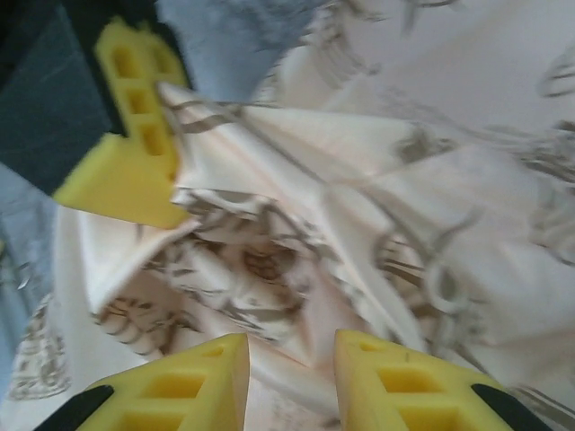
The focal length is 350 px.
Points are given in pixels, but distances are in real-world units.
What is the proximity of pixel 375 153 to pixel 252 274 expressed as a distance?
0.078 metres

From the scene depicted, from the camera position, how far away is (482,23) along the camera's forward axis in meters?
0.243

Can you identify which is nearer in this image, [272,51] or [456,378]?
[456,378]

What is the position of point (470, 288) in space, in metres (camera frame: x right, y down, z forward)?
(0.094, 0.038, 0.180)

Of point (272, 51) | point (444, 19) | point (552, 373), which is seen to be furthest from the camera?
point (272, 51)

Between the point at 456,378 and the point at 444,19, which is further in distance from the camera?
the point at 444,19

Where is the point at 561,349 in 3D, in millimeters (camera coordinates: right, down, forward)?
(130, 64, 165)

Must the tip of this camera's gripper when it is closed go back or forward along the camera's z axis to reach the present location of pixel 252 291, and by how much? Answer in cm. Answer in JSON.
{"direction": "forward", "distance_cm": 5.0}

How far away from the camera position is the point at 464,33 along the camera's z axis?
0.799 feet

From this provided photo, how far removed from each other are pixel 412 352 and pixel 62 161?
0.351 feet

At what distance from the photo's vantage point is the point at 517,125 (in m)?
0.211

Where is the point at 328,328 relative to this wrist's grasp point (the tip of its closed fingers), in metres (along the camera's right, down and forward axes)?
(0.016, 0.014, 0.060)

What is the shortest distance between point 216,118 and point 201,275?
0.060 metres

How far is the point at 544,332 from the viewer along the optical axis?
6.67 inches

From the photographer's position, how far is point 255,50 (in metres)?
0.287

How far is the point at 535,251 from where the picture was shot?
0.180m

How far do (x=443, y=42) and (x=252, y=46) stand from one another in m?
0.148

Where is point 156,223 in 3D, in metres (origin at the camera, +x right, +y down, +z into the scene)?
(-0.046, 0.002, 0.122)

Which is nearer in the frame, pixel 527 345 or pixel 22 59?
pixel 22 59

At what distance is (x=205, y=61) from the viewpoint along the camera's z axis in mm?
297

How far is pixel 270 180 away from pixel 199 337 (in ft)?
0.347

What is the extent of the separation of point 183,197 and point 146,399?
6.6cm

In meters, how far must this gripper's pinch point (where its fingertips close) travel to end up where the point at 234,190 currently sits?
0.052

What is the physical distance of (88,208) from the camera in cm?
11.0

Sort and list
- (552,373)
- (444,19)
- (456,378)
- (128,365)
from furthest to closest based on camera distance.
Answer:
(444,19)
(128,365)
(552,373)
(456,378)

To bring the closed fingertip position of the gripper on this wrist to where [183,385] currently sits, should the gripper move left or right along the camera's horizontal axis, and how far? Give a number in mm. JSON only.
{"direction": "left", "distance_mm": 23}

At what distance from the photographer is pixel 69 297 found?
0.227 m
